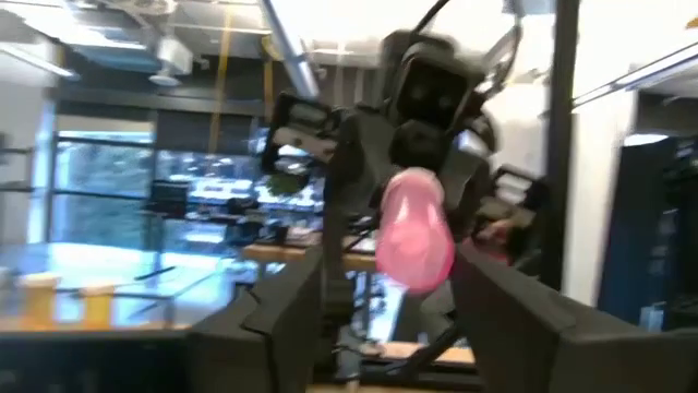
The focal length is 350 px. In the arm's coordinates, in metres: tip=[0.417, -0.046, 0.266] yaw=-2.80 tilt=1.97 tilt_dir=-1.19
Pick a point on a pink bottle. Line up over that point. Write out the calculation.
Pink bottle: at (416, 249)
Going straight down, the gripper lands at: (385, 261)
Gap right in the picture ~ 0.009 m
Gap up in the picture ~ -0.005 m, ignoring height (the point only appears above the landing spot because of the viewpoint)
Picture right, in the arm's axes = (cos(yaw), sin(yaw)) = (cos(-2.80), sin(-2.80)) = (-0.942, -0.335)
Picture up, in the arm's axes = (-sin(yaw), cos(yaw)) = (0.335, -0.942)
Move = gap right * picture right + gap up * picture up = 0.009 * (-0.942, -0.335) + (-0.005) * (0.335, -0.942) = (-0.010, 0.002) m
Target = tip + move = (0.417, -0.046) + (-0.010, 0.002) = (0.407, -0.044) m
Distance to move = sqrt((-0.010)**2 + 0.002**2) = 0.010 m
Lined up before the move (within 0.02 m)? 0.010 < 0.02, so yes
